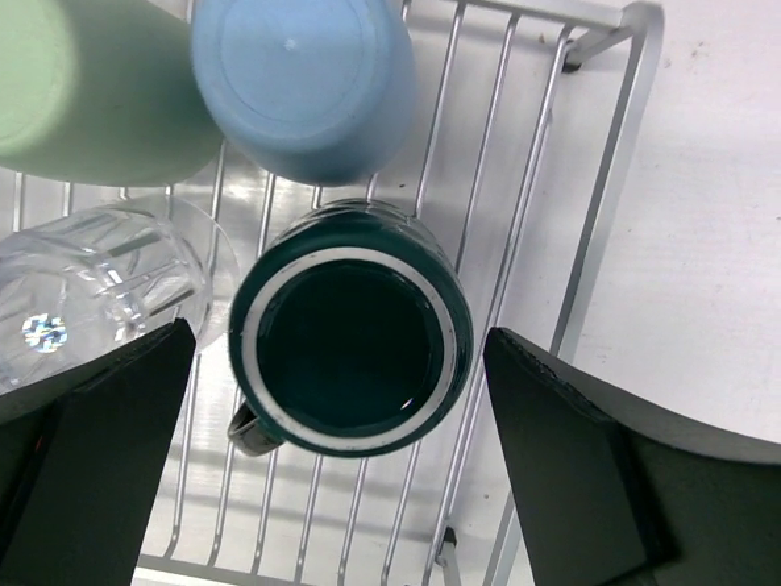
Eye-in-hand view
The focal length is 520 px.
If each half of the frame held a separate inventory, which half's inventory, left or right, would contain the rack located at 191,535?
left

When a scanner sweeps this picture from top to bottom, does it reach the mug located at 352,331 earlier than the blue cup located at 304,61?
no

